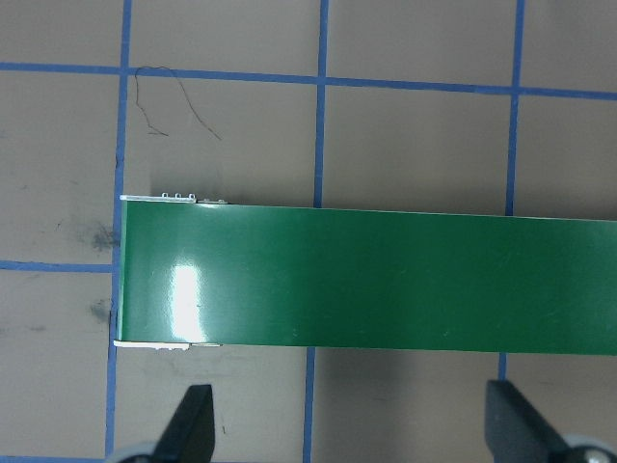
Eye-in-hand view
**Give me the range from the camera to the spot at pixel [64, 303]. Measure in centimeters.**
Its depth is about 54.3 cm.

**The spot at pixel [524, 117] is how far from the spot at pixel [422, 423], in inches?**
That's roughly 16.1 in.

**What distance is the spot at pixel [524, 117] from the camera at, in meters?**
Roughly 0.566 m.

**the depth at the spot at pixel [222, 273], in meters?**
0.484 m from the camera.

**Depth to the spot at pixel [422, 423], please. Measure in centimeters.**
The spot at pixel [422, 423] sits about 56.0 cm away.

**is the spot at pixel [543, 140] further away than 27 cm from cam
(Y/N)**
Y

